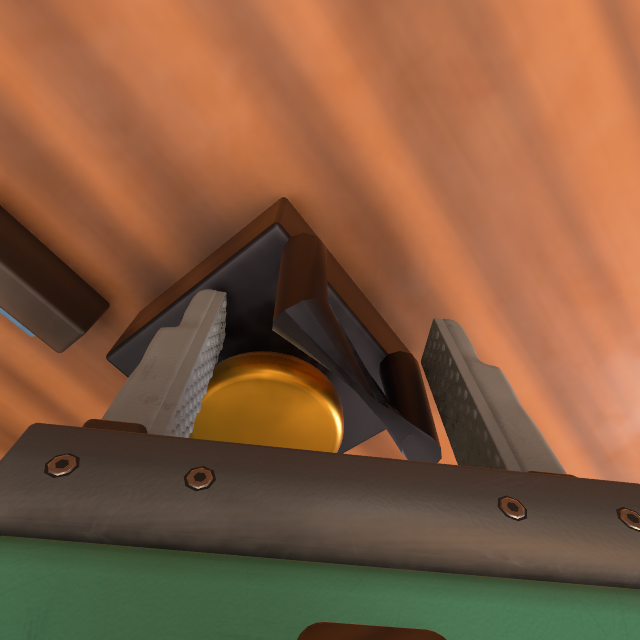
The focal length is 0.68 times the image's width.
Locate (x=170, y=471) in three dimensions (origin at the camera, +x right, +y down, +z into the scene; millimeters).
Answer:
(-23, 24, 69)

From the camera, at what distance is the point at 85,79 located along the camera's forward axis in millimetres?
164

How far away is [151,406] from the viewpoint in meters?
0.099

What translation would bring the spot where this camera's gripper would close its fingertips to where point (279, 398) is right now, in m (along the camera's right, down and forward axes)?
(-0.016, 0.023, -0.018)

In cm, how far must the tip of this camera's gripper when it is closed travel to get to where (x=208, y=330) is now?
4.8

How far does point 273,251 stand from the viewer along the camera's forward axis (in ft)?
0.504

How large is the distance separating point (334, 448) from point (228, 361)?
0.159 ft

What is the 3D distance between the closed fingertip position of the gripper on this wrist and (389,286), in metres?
0.052

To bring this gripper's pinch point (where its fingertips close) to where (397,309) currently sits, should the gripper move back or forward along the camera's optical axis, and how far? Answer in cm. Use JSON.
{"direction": "forward", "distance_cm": 4.5}

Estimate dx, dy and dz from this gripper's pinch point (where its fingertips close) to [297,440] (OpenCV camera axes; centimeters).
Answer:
(-1.1, 3.9, -0.9)

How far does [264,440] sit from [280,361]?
3.1 centimetres

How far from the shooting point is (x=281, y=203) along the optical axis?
0.568 ft

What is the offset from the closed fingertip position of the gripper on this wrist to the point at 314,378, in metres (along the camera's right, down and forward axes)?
(-0.005, 0.016, -0.017)

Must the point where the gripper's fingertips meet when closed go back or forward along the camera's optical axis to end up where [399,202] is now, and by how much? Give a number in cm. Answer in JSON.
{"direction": "forward", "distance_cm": 2.1}

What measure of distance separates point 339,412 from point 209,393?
44 millimetres

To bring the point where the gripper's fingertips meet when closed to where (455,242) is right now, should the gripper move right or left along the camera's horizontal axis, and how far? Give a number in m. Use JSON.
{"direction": "right", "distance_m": 0.056}

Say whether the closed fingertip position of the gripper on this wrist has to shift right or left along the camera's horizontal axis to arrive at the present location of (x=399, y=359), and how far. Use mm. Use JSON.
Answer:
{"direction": "right", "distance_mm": 27}

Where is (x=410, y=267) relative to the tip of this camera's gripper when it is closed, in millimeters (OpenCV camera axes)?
(38, -27, 35)

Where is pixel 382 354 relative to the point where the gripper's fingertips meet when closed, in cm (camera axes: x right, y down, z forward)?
(2.2, 1.0, 0.9)

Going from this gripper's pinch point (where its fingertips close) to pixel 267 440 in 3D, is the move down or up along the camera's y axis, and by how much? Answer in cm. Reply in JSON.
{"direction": "down", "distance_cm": 3.9}
